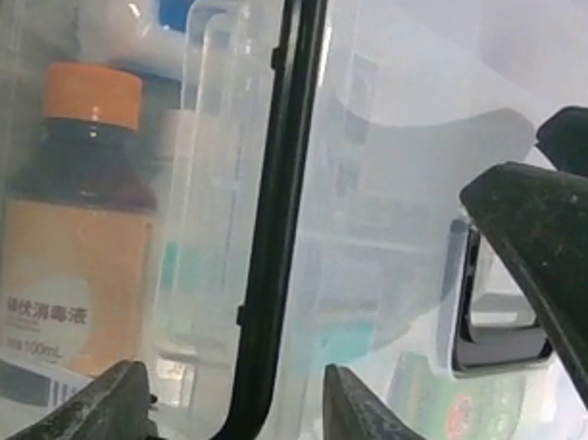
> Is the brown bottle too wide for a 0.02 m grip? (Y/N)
Y
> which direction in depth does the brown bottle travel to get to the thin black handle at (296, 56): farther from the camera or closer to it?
closer
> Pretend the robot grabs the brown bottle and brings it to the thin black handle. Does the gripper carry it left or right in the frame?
right
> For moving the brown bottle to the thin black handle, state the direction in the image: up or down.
up
